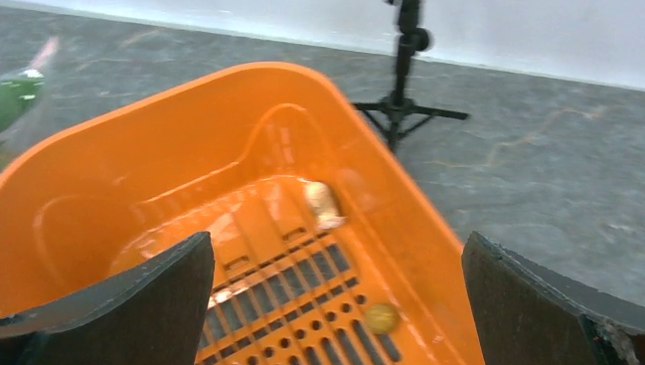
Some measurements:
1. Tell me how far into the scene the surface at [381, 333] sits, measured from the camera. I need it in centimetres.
37.4
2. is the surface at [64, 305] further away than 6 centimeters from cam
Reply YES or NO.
YES
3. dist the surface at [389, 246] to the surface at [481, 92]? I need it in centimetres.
31.2
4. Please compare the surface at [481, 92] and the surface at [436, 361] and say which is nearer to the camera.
surface at [436, 361]
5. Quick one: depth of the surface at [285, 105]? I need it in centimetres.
39.8
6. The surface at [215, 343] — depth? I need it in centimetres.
38.5
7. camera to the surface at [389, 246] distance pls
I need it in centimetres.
36.9
